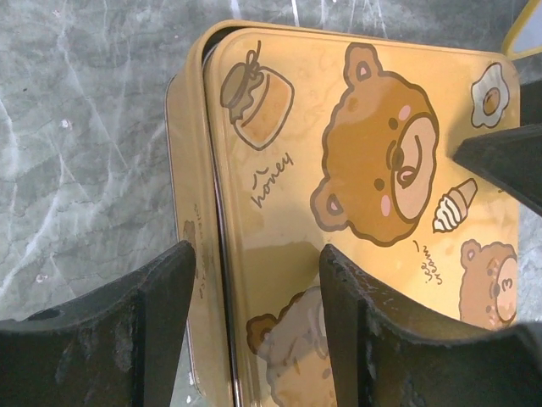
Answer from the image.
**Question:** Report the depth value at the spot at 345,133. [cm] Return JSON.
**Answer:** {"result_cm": 15.6}

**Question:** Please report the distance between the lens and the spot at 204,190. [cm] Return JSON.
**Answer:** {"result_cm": 13.4}

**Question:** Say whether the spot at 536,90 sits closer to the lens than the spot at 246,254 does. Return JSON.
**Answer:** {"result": false}

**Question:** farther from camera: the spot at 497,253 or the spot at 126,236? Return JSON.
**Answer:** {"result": "spot at 497,253"}

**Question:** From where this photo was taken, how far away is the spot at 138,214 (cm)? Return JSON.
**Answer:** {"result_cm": 18.0}

